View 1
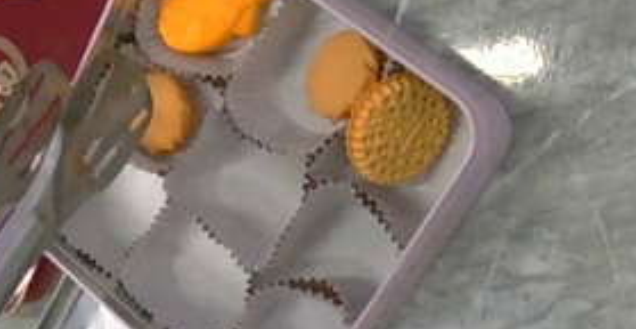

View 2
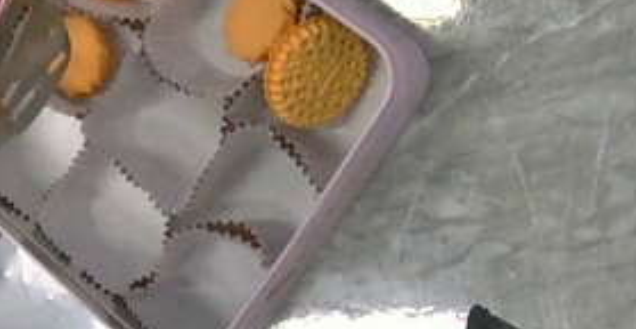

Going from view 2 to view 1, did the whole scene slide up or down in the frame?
down
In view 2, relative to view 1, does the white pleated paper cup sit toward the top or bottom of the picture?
top
